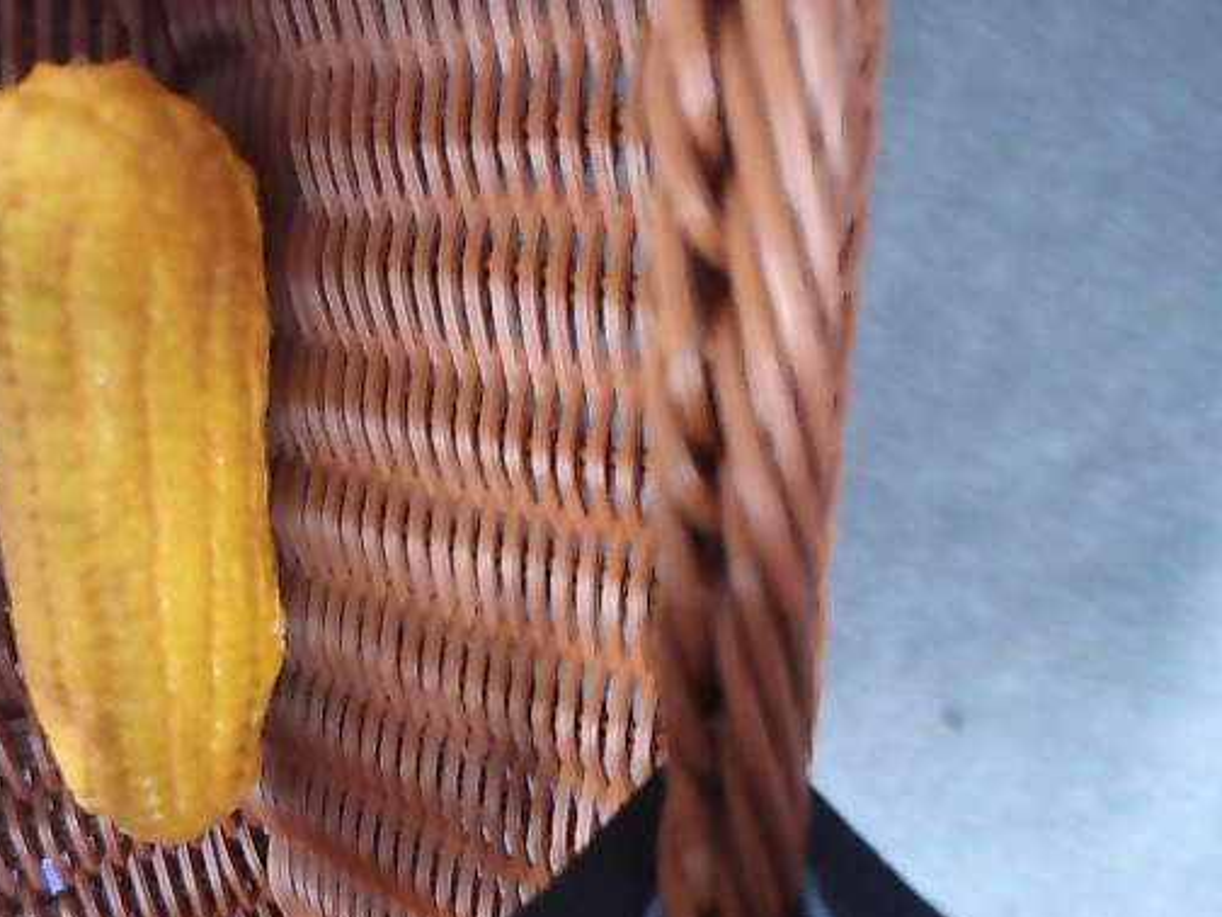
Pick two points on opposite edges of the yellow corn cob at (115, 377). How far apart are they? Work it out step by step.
Real size ≈ 13.3 cm
Opposite edges: (90, 67), (154, 840)
Size in pixels = √((154 - 90)² + (840 - 67)²) = 776 px
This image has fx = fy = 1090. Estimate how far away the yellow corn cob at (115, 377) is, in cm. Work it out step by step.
Depth = focal length · real size / size in pixels = 1090 · 13.3 / 776 = 18.7 cm
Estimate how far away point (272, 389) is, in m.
0.202
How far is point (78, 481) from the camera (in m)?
0.179
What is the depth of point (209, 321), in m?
0.184
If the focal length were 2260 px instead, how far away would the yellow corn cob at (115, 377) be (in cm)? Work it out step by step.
Depth = focal length · real size / size in pixels = 2260 · 13.3 / 776 = 38.7 cm
